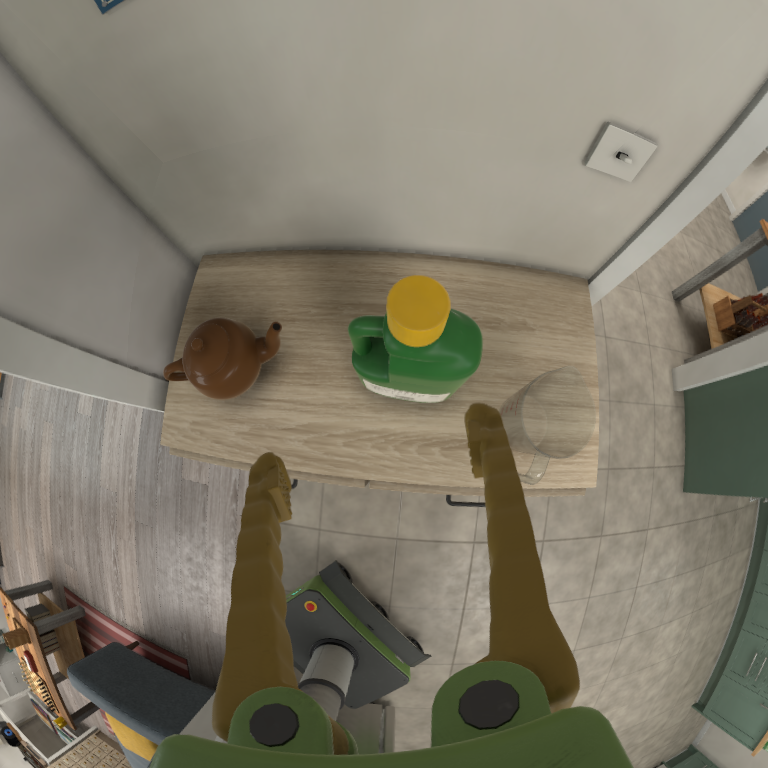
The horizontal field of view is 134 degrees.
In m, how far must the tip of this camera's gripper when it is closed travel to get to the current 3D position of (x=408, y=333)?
0.140

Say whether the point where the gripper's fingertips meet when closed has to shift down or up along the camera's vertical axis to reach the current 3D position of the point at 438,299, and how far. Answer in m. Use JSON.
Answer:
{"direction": "up", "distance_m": 0.109}

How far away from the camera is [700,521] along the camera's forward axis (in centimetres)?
116.1

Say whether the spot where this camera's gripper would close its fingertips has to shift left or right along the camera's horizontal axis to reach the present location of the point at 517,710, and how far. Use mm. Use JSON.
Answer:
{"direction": "right", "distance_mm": 24}

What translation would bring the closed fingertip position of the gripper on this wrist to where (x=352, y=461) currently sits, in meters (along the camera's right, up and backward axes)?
(-0.048, -0.094, -0.365)

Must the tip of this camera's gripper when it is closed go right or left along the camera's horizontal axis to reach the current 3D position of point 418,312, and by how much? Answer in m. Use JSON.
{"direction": "right", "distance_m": 0.035}

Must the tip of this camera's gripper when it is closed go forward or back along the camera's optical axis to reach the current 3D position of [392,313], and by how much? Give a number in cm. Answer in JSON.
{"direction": "forward", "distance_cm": 10.8}

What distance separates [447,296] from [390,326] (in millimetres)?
61

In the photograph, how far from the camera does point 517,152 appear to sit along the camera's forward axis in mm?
329

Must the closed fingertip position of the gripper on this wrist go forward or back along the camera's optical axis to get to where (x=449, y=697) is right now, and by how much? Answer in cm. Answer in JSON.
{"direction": "back", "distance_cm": 13.6}

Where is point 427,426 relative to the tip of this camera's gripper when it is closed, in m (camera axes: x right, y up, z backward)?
(0.077, -0.036, -0.372)

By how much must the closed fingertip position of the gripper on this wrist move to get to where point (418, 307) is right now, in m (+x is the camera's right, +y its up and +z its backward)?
(0.035, 0.102, -0.109)

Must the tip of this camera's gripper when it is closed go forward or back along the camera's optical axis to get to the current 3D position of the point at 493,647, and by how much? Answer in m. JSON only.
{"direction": "back", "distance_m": 0.126}

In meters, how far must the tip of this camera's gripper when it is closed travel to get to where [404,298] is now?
0.158

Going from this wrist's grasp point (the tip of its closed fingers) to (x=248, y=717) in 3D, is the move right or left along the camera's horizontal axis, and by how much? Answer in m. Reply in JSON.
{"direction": "left", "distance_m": 0.019}

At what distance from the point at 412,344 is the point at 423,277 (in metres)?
0.064

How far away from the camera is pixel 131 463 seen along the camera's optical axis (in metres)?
1.364

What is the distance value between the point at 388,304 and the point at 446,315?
0.169 feet

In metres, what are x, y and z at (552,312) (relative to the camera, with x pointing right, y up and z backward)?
(0.330, 0.140, -0.573)

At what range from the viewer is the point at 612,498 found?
4.078ft
